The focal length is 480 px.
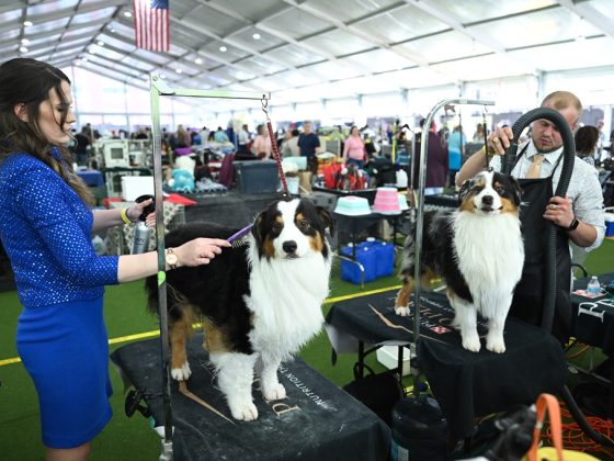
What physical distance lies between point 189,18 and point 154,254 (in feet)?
72.2

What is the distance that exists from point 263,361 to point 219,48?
1001 inches

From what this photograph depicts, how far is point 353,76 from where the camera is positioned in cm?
2419

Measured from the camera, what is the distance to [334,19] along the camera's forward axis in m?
17.2

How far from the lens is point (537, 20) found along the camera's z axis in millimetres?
13352

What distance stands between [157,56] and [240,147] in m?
18.2

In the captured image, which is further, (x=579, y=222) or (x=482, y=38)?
(x=482, y=38)

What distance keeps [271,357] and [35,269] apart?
0.86m

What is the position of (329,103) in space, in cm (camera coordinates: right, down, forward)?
(144, -805, 3045)

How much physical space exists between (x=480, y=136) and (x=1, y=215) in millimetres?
14455

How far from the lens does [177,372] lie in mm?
2053

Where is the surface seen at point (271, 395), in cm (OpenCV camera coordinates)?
(-14, 65, 191)

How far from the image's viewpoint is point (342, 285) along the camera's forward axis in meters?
5.96

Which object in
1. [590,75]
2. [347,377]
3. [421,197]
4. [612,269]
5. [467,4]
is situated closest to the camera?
[421,197]

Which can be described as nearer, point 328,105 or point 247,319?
point 247,319

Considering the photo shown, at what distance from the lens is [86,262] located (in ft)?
4.78

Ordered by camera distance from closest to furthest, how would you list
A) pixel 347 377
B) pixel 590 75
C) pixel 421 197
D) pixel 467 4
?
pixel 421 197 < pixel 347 377 < pixel 467 4 < pixel 590 75

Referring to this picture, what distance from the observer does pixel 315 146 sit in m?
12.6

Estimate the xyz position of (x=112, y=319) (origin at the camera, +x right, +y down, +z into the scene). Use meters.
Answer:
(-1.97, 0.91, 4.91)

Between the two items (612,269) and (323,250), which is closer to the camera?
(323,250)

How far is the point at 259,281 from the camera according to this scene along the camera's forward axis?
1.72 meters

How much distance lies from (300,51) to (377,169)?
49.2ft

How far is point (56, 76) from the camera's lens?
1567mm
